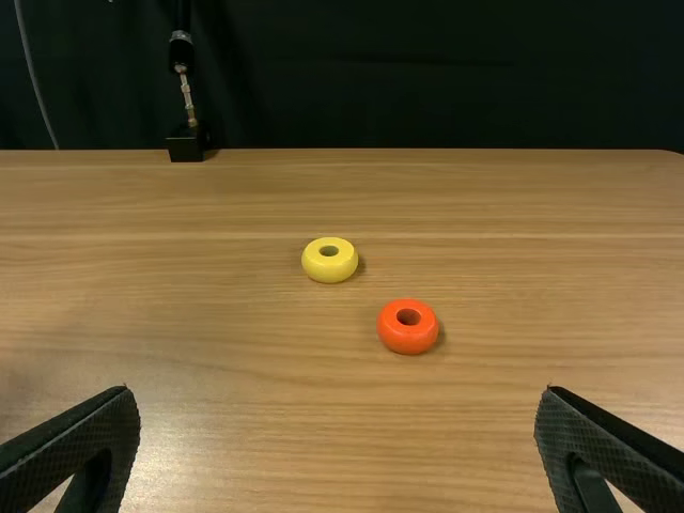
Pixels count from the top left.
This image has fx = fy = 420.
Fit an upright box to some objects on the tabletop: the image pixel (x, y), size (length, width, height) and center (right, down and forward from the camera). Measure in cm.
red ring: [405, 326], [3.9, 3.8, 2.2], [4.5, 5.4, 29.5] cm

